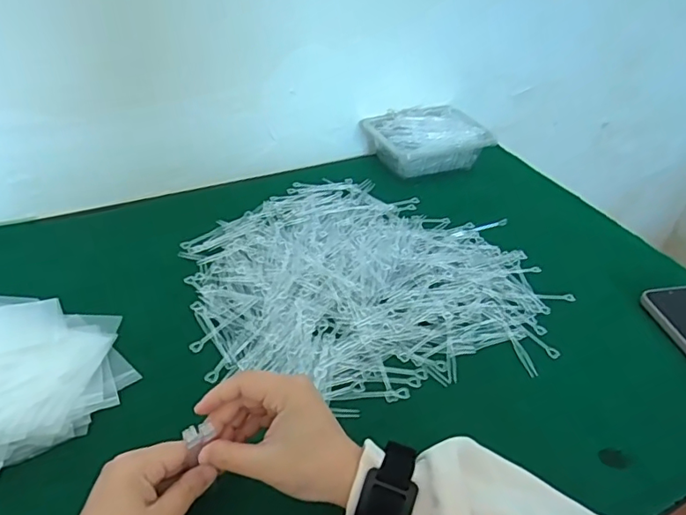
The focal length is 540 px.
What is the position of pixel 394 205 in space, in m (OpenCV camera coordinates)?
(0.071, -0.070, 0.734)

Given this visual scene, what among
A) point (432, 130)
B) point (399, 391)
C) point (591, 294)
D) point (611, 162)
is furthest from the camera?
point (611, 162)

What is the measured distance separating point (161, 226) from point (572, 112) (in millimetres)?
798

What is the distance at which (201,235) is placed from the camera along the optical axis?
677mm

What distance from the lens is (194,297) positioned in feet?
1.914

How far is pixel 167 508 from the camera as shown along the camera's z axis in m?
0.364

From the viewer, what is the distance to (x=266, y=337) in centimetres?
53.6

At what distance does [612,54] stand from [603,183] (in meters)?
0.337

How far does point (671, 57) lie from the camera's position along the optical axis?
1.107m

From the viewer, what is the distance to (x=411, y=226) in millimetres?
699

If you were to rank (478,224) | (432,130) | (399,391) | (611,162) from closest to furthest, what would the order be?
(399,391), (478,224), (432,130), (611,162)

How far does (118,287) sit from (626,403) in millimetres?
596

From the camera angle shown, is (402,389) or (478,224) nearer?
(402,389)

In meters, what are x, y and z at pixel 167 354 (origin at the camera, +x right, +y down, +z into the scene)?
(-0.168, 0.093, 0.525)

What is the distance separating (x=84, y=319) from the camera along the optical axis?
1.783 feet

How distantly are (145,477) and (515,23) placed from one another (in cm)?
93.9

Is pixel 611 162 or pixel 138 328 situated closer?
pixel 138 328

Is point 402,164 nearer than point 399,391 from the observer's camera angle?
No

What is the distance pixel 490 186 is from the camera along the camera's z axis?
76.7cm

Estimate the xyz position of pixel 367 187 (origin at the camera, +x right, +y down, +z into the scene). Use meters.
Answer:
(0.036, -0.100, 0.772)

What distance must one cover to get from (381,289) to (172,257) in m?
0.249

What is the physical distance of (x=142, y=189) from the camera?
72.4 cm

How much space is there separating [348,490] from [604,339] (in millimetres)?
421
